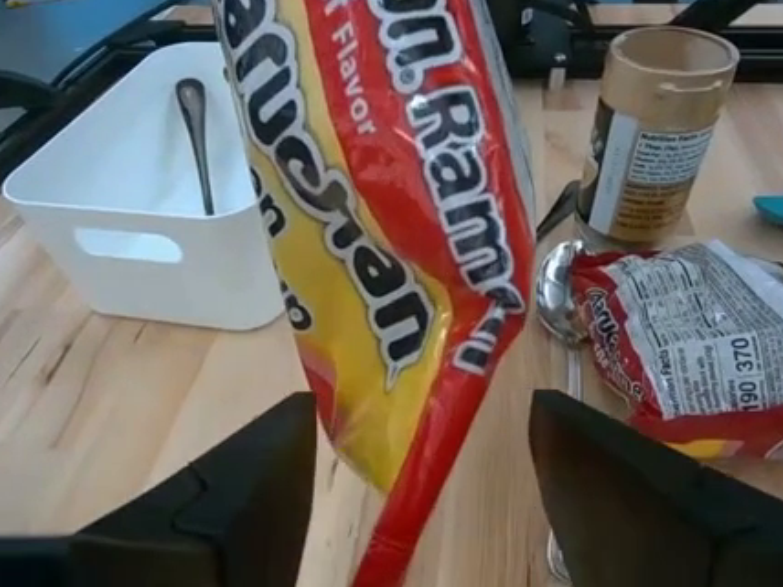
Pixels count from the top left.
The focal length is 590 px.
Needed: the hand-frame displacement taking the fingertips to the metal spoon @ (x=189, y=88). A rough figure will do. Shift 0.14 m left, 0.06 m up and 0.35 m forward.
I need the approach-axis distance from the fingertips to the white bin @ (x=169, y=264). A rough figure will do. 0.18 m.
Before grasping the packet @ (x=388, y=161), what lateral and vertical alignment move is needed? A rough figure will do. Correction is 0.01 m left and 0.05 m up.
quick check: the white bin left or right of the tool tip Left, as far as I can tell.
